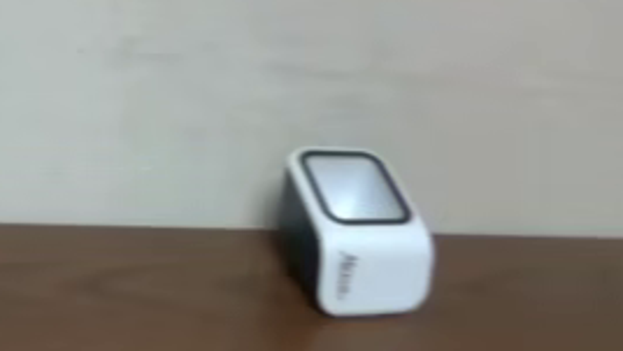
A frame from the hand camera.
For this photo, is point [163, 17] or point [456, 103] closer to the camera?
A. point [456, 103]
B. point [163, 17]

B

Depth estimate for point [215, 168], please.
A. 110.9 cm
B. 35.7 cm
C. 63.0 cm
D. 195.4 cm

C

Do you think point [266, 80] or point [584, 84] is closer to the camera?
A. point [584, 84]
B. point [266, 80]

B

